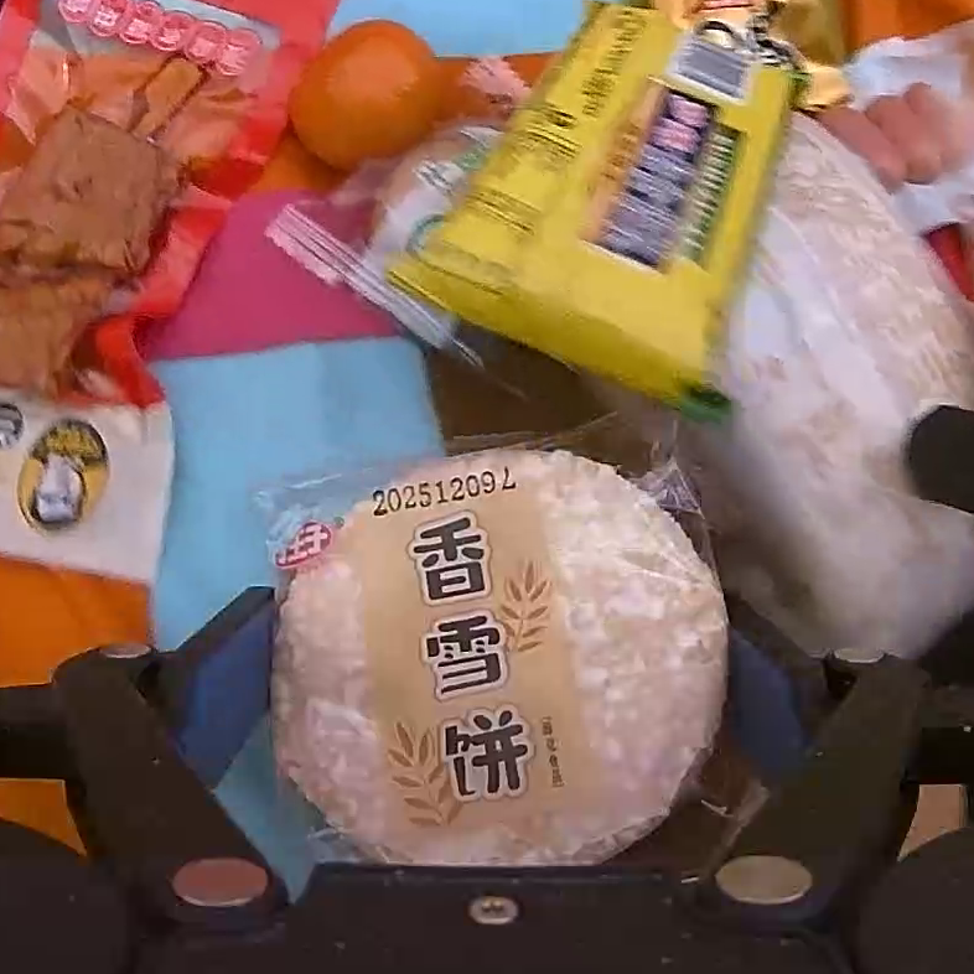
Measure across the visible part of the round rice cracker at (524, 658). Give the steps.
Actual size ≈ 6.5 cm
Opposite edges: (274, 658), (729, 658)
Size in pixels = 729 − 274 = 455 px
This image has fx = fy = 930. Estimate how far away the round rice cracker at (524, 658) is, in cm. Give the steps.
Distance = focal length × actual size ÷ size in pixels = 930 × 6.5 ÷ 455 = 13.3 cm
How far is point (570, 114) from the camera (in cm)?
17.0
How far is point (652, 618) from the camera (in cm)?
12.3
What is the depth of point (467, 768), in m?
0.117
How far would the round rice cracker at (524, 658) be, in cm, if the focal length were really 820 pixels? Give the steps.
Distance = focal length × actual size ÷ size in pixels = 820 × 6.5 ÷ 455 = 11.7 cm
